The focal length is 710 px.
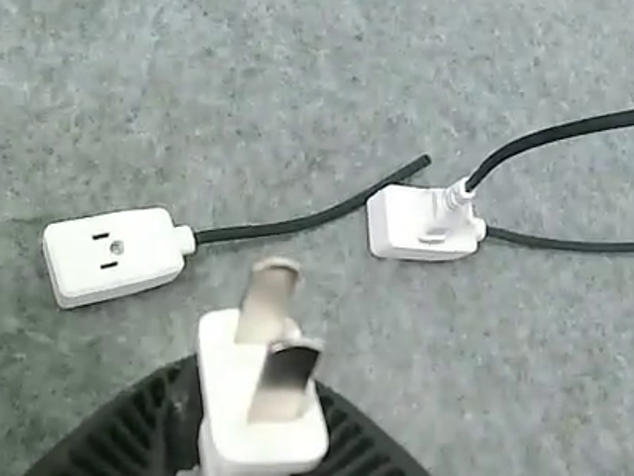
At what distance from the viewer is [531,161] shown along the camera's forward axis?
398mm

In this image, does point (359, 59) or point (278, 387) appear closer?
point (278, 387)

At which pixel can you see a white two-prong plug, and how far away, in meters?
(253, 394), 0.107 meters

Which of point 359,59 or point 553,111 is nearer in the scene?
point 359,59

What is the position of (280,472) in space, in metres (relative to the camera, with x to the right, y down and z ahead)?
(-0.005, 0.035, 0.106)

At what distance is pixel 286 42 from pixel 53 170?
5.36 inches

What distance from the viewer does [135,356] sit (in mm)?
278

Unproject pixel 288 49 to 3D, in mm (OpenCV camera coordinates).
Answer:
(-14, -94, 362)

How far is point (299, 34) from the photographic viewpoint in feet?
1.207

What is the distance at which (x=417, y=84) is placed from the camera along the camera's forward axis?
0.387 m

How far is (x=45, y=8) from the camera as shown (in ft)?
1.045

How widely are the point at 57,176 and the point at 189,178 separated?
0.180 feet

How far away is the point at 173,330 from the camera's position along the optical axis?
288 mm

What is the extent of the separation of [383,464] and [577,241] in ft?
1.025

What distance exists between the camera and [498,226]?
373 mm

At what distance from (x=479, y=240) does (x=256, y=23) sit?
15.4 cm

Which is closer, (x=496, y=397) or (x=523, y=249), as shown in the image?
(x=496, y=397)

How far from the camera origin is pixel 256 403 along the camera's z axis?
0.104 meters
